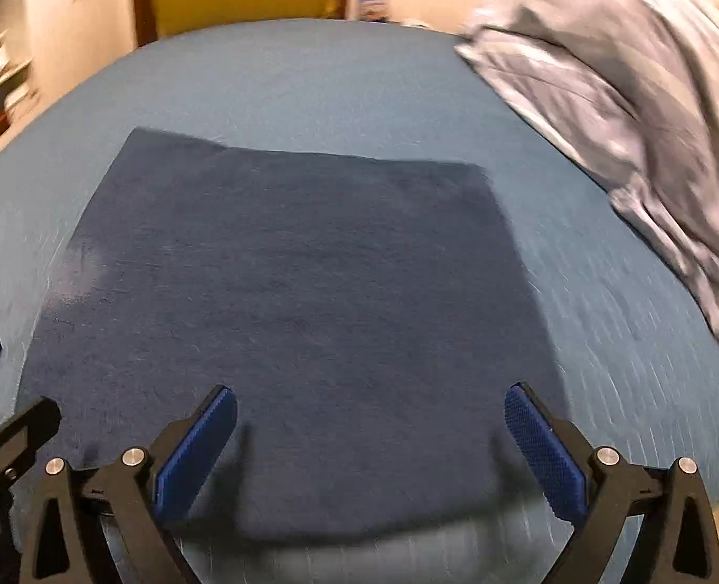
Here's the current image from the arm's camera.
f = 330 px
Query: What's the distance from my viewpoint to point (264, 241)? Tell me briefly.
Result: Along the camera's viewing axis, point (264, 241) is 20.4 cm out.
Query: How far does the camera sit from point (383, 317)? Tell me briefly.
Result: The camera is separated from point (383, 317) by 18.1 cm.
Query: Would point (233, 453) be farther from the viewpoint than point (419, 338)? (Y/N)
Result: N.
